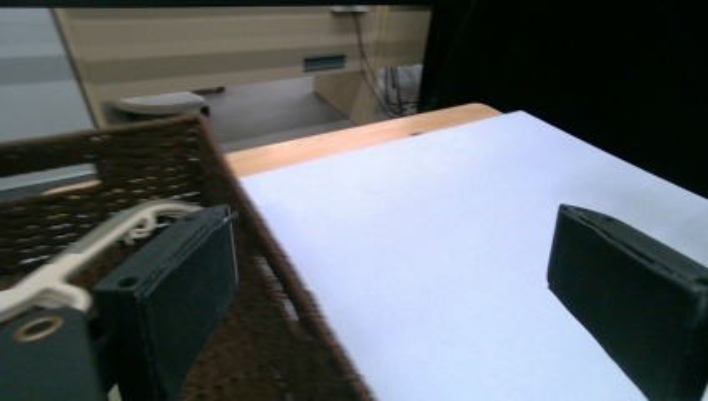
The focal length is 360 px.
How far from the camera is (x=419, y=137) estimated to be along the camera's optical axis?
595 millimetres

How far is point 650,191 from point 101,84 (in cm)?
150.7

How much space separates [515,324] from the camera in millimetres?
323

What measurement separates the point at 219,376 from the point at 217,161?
15.8cm

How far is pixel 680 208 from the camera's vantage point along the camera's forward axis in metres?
0.499

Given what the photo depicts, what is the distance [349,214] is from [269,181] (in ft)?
0.380

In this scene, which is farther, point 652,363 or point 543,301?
point 543,301

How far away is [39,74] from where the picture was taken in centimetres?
107.3

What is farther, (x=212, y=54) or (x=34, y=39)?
(x=212, y=54)

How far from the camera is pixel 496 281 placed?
0.361 metres

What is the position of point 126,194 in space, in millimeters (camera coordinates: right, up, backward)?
(-209, 5, -329)

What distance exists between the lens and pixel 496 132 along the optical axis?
2.093ft

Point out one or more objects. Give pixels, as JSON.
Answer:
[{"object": "hanger", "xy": [101, 239]}]

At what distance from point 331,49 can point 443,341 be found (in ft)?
4.922

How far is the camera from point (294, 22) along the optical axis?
142.9 centimetres

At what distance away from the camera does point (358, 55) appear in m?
1.666

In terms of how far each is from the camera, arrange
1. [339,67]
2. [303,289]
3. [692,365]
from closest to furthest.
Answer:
[692,365]
[303,289]
[339,67]

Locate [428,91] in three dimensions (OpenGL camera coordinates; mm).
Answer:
(329, 488, -1617)
